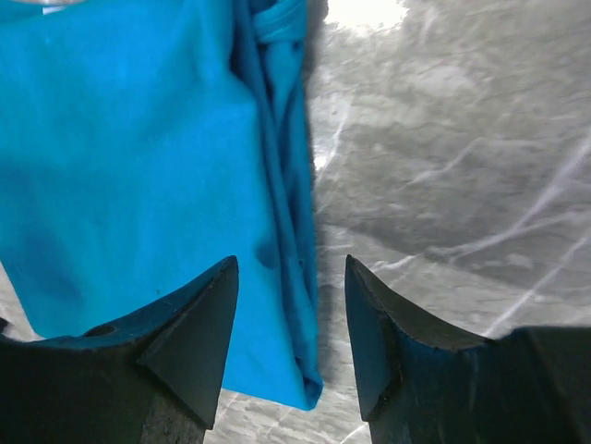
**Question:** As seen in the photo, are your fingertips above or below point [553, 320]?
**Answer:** above

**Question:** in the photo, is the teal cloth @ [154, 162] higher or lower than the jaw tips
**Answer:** higher

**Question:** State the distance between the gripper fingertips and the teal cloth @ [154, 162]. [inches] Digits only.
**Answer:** 3.0

